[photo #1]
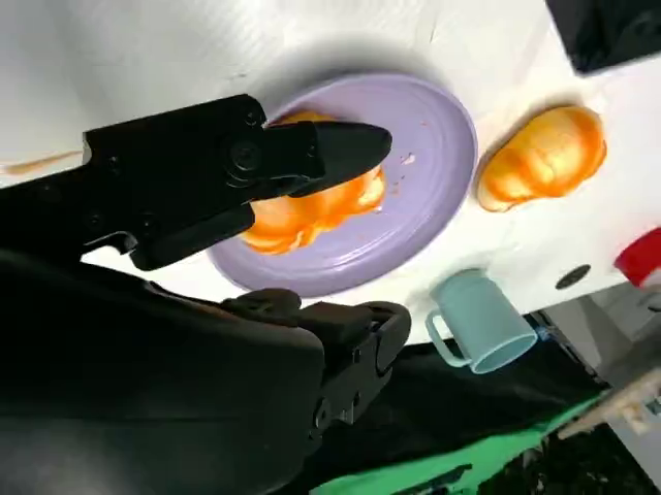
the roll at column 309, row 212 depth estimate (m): 0.237
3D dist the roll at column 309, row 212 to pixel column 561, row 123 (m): 0.204
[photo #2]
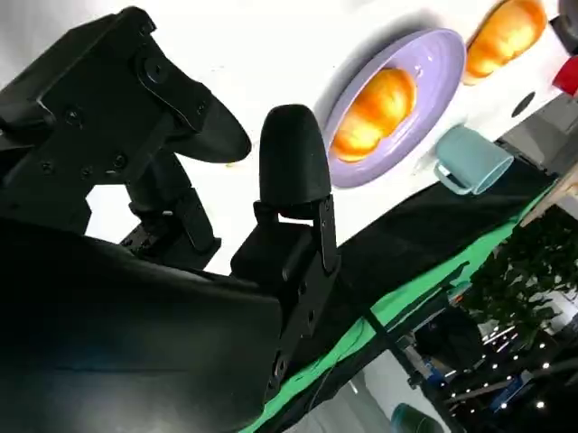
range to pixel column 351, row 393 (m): 1.645
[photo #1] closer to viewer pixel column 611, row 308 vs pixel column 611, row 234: pixel column 611, row 234
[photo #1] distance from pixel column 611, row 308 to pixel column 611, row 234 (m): 1.437
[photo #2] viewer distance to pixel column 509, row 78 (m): 0.547
